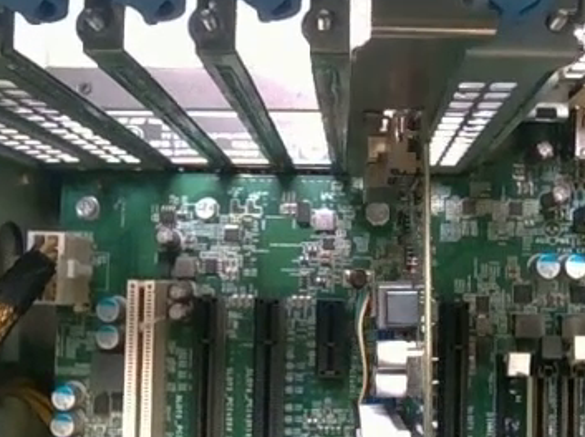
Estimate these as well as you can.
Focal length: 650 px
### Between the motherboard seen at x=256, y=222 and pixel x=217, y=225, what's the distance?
About 1.3 cm.

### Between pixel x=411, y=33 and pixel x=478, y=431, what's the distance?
About 14.9 cm.

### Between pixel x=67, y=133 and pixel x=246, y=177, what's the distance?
About 6.5 cm.

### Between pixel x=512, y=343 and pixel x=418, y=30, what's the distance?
About 13.8 cm.

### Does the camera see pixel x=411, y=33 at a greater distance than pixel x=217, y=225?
No.

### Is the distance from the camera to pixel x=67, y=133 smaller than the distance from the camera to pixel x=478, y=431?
Yes.

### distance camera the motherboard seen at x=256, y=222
About 22.5 cm.

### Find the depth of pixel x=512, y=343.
About 21.1 cm.

